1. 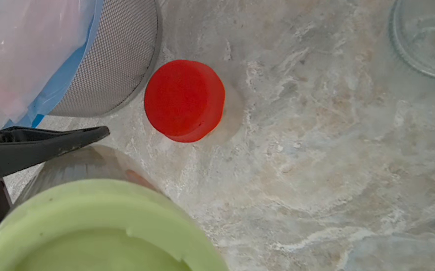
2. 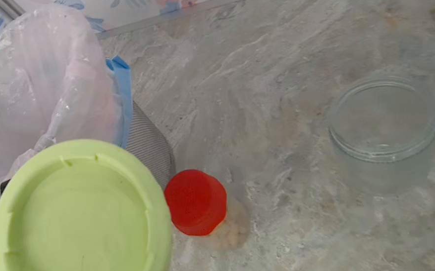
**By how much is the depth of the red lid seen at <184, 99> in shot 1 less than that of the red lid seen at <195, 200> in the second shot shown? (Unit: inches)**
3.4 inches.

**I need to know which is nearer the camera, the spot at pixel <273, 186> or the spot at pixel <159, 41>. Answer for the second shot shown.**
The spot at pixel <273, 186>.

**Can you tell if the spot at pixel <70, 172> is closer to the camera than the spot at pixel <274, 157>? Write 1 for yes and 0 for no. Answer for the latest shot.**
1

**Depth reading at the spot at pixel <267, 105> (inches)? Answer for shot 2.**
About 22.4 inches.

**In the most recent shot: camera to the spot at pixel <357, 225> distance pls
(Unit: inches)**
About 18.1 inches.

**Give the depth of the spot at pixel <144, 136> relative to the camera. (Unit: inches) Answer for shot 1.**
About 17.9 inches.

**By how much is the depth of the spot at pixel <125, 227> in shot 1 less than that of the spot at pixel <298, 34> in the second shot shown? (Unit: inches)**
20.8 inches.

